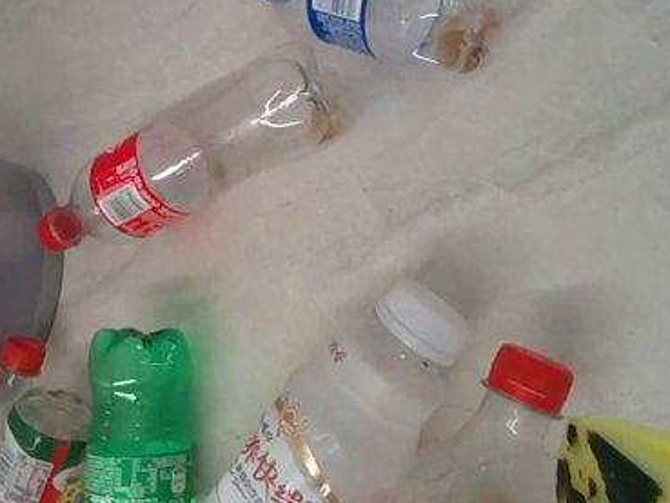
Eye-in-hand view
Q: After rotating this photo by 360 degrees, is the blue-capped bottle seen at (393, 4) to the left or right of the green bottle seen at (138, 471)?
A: Right
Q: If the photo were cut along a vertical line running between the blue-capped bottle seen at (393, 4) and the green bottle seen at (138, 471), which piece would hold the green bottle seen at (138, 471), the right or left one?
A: Left
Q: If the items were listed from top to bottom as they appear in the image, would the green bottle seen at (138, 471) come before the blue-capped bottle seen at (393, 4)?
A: No
